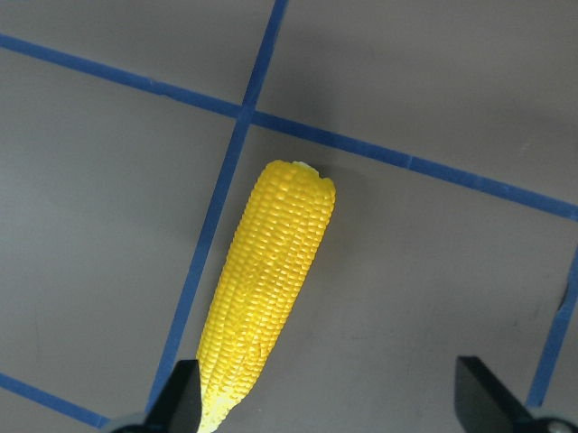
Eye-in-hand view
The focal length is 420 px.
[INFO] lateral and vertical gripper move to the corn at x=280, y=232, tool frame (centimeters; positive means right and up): [-1.9, 4.0]
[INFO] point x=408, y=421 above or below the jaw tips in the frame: below
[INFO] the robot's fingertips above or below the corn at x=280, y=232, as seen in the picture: below
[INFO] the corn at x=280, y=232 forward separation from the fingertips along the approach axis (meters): 0.085
